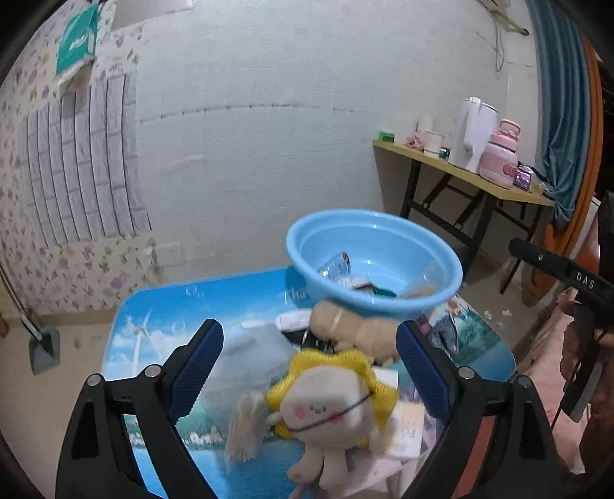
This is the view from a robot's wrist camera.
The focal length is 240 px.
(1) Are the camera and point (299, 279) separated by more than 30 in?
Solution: No.
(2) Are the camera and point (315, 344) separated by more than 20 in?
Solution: No.
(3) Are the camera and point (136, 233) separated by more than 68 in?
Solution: No.
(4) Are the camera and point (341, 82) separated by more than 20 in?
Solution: Yes.
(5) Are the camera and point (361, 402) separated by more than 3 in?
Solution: Yes.
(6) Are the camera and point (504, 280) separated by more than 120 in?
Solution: No.
